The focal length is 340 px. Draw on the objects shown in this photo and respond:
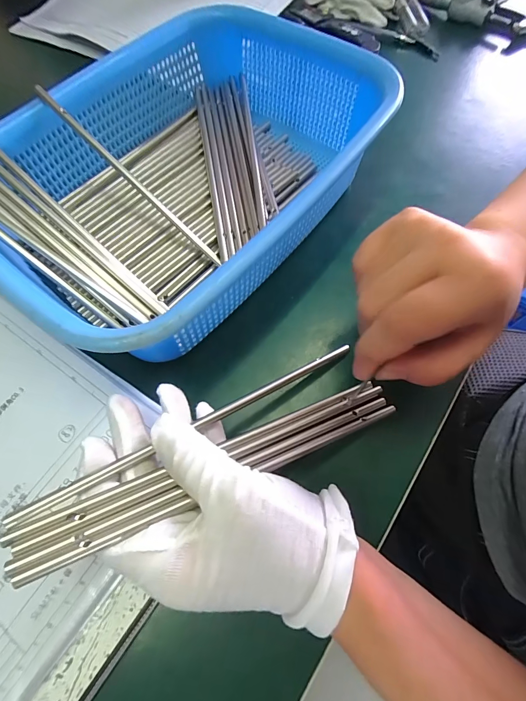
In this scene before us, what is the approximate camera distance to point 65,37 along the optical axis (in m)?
0.377

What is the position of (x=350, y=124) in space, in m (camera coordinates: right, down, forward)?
(0.073, -0.188, 0.280)

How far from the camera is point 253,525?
0.132 metres

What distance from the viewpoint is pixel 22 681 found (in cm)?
16.2

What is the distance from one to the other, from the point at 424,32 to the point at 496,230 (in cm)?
34.4

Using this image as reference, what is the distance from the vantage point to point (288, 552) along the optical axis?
13.1cm

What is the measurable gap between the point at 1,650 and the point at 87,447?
110mm

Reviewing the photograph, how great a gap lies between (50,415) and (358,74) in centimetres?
32.3

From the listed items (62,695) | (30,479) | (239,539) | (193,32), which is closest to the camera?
(239,539)

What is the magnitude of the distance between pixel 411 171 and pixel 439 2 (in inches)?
10.50

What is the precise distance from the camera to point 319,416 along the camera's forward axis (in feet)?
0.653

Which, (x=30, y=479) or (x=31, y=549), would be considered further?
(x=30, y=479)

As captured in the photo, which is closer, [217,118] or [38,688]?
[38,688]

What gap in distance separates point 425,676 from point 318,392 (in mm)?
141

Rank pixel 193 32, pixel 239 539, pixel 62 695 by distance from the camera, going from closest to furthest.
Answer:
pixel 239 539 < pixel 62 695 < pixel 193 32

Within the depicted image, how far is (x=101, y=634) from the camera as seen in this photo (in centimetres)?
17.1

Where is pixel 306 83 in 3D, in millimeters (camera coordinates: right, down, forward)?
(37, -224, 283)

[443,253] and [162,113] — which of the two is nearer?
[443,253]

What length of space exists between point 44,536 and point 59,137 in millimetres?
271

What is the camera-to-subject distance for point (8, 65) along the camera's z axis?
581mm

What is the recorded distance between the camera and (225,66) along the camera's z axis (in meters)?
0.304

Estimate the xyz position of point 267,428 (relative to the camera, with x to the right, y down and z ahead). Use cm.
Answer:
(0.3, 4.4, 18.9)

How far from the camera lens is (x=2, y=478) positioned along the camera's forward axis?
0.199 meters
